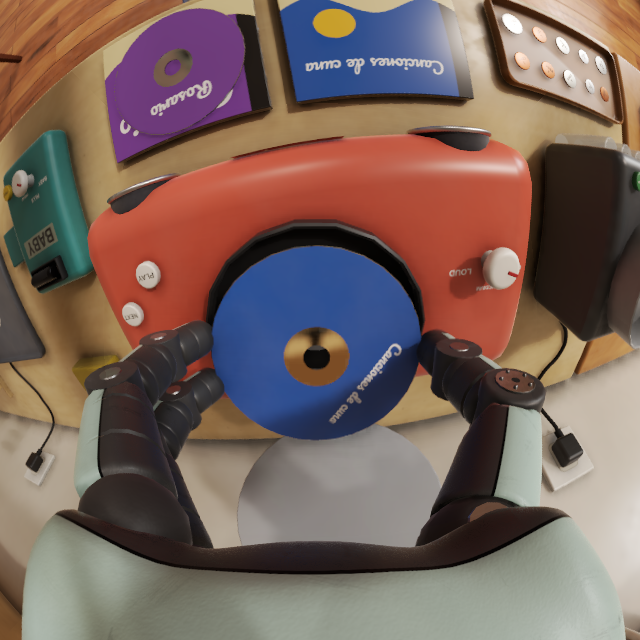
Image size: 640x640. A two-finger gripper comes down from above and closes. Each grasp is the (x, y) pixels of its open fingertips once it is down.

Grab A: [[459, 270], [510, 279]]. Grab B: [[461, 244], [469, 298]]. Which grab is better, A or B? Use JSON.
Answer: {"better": "A", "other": "slips"}

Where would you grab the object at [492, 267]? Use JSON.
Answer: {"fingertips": [[472, 292], [508, 229]]}

